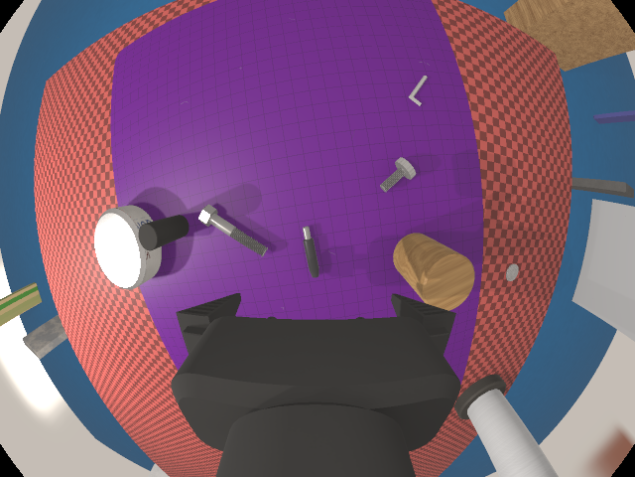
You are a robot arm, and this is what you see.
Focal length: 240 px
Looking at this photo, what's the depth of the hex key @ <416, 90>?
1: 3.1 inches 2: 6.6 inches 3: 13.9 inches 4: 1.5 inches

2

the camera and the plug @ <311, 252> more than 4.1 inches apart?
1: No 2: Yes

2

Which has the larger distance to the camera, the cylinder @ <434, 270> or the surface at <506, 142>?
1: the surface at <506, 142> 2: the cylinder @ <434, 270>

1

